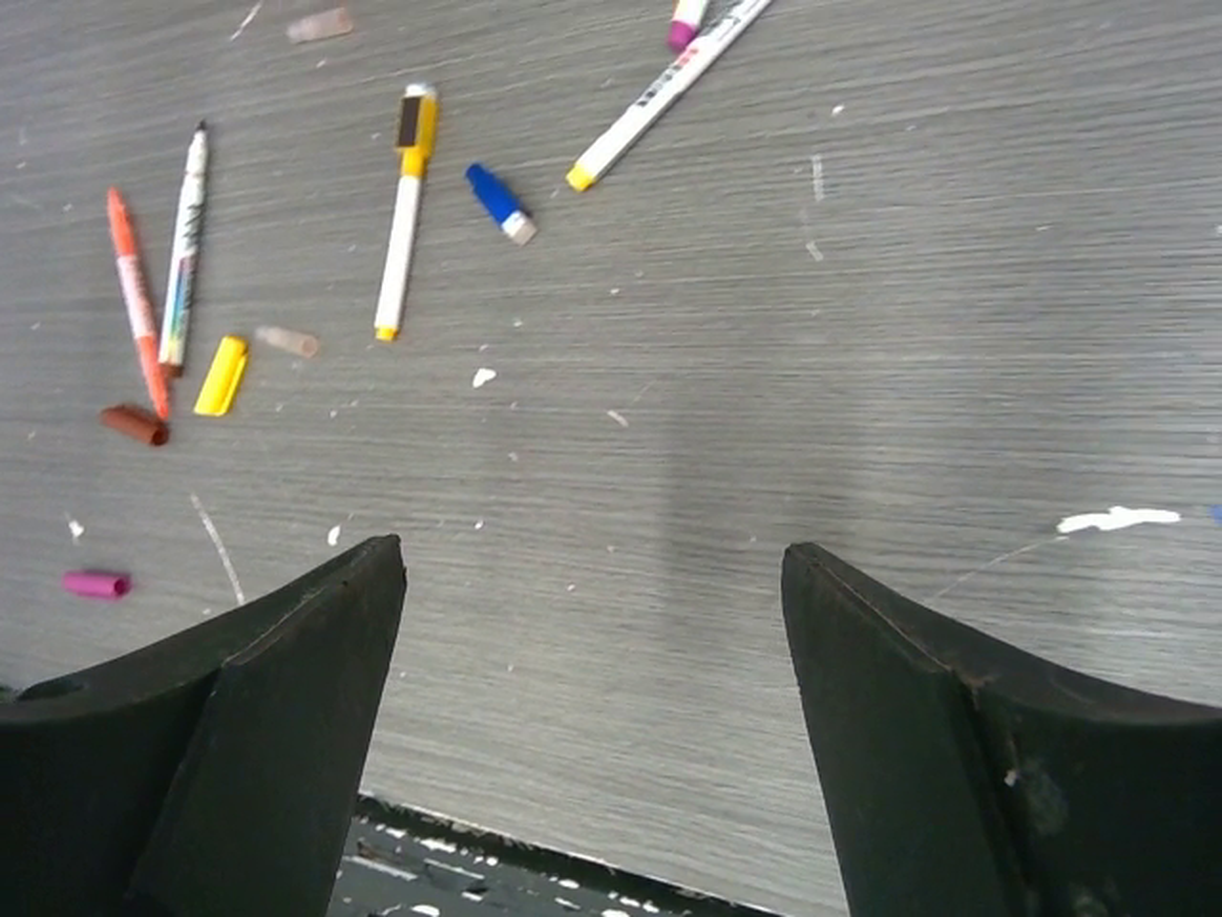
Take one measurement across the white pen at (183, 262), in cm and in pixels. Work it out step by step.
True span ≈ 13.3 cm
Opposite edges: (169, 373), (202, 121)
Apparent span = √((202 − 169)² + (373 − 121)²) = 254 px
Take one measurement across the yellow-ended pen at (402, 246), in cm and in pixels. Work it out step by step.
True span ≈ 11.2 cm
Opposite edges: (391, 339), (422, 85)
Apparent span = √((422 − 391)² + (339 − 85)²) = 256 px
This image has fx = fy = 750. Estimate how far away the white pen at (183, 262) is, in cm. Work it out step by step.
Distance = focal length × true span ÷ apparent span = 750 × 13.3 ÷ 254 = 39.3 cm
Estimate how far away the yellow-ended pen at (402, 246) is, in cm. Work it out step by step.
Distance = focal length × true span ÷ apparent span = 750 × 11.2 ÷ 256 = 32.8 cm
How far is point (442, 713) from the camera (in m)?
0.324
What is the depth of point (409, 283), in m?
0.337
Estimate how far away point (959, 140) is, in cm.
25.1
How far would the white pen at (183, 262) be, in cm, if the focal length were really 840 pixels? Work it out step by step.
Distance = focal length × true span ÷ apparent span = 840 × 13.3 ÷ 254 = 44.0 cm
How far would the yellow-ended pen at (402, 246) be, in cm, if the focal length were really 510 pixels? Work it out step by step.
Distance = focal length × true span ÷ apparent span = 510 × 11.2 ÷ 256 = 22.3 cm
